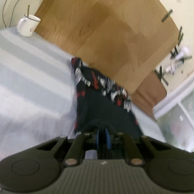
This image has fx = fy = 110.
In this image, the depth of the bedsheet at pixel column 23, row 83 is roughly 22.4 centimeters.
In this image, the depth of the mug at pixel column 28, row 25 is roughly 32.6 centimeters.
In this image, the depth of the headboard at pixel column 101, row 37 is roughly 51.7 centimeters.
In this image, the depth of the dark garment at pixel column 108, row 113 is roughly 37.2 centimeters.
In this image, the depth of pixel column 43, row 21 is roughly 42.5 centimeters.
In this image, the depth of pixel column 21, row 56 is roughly 26.5 centimeters.
